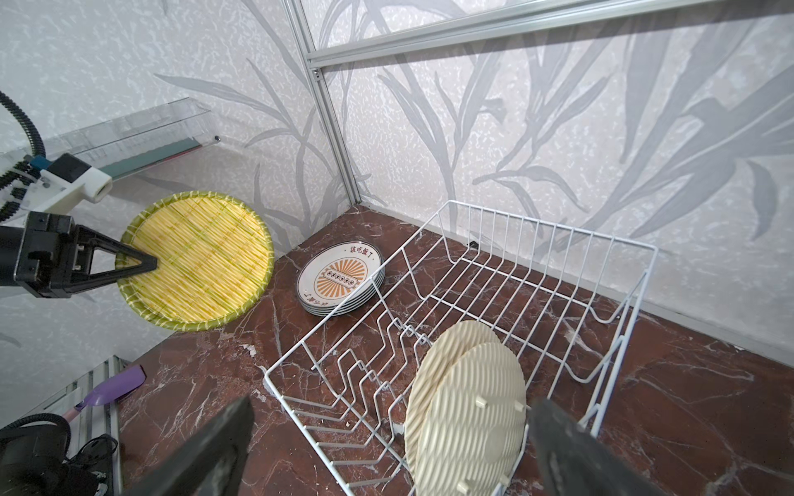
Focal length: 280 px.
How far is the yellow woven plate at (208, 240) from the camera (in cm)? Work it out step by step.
True size ≈ 17.4 cm
Edges: (193, 330), (200, 191)
Size in the image = √((200 − 193)² + (330 − 191)²) = 139 px
Depth = focal length × true size ÷ size in the image = 280 × 17.4 ÷ 139 = 35.1 cm
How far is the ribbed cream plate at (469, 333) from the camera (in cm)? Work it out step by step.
True size ≈ 13.8 cm
Edges: (404, 433), (480, 322)
Size in the image = √((480 − 404)² + (433 − 322)²) = 135 px
Depth = focal length × true size ÷ size in the image = 280 × 13.8 ÷ 135 = 28.6 cm
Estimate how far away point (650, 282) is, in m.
0.45
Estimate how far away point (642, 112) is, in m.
0.35
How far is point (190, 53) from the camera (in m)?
0.59
